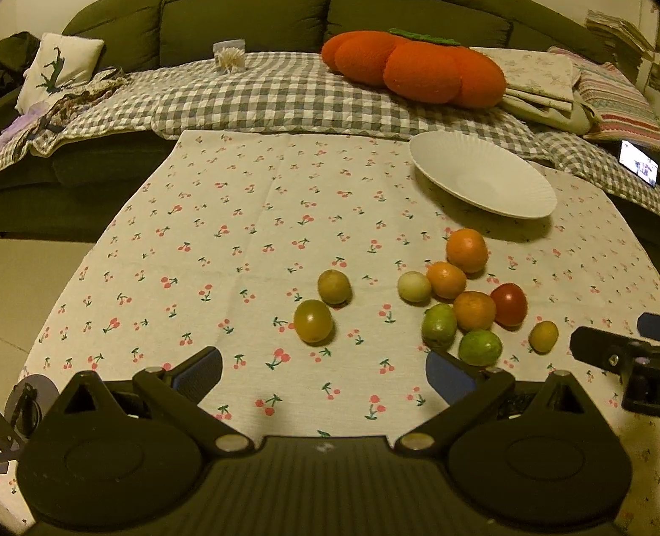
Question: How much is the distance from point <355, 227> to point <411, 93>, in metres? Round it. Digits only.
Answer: 0.29

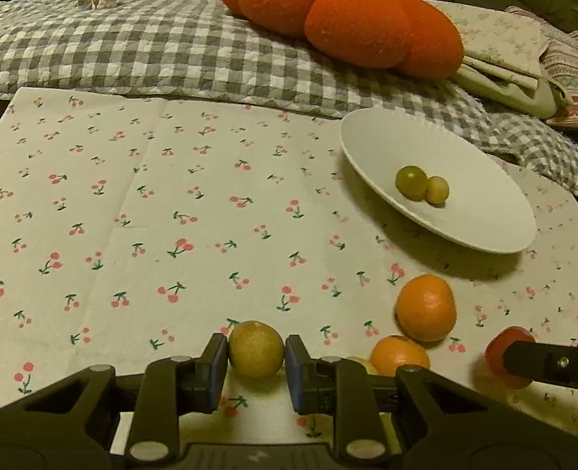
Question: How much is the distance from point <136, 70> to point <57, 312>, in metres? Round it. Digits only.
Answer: 0.29

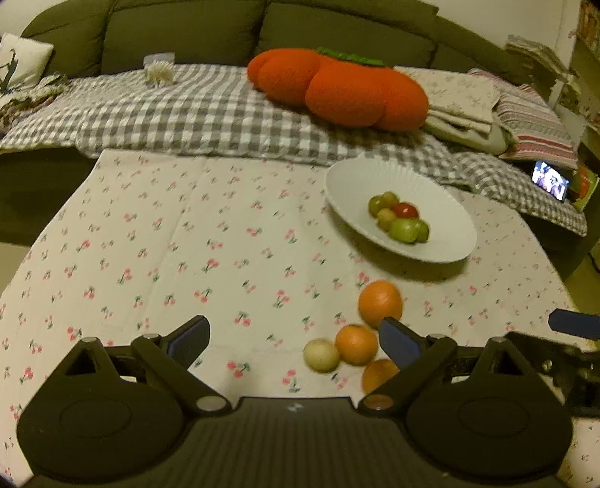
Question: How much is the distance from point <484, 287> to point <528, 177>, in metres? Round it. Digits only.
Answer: 0.50

